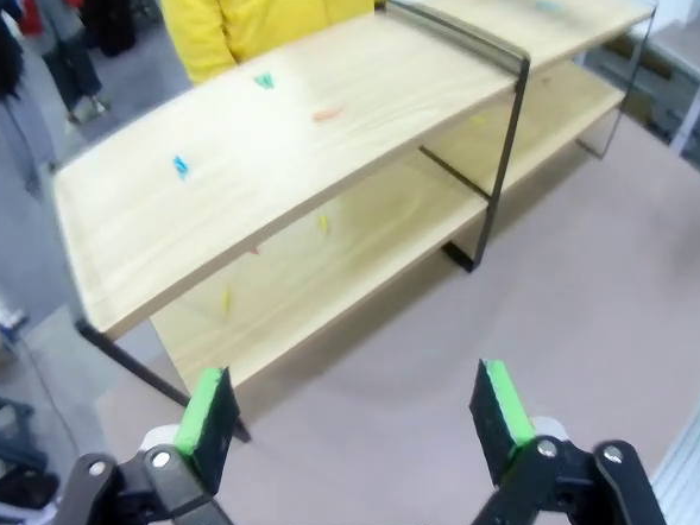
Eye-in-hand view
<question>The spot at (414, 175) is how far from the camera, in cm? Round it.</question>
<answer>53 cm</answer>
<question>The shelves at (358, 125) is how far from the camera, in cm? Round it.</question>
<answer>33 cm</answer>
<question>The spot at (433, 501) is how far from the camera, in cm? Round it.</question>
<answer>47 cm</answer>
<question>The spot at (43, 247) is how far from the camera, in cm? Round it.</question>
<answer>191 cm</answer>
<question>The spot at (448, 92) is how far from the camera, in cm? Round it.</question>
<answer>34 cm</answer>
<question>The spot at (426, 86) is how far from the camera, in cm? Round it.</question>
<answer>35 cm</answer>
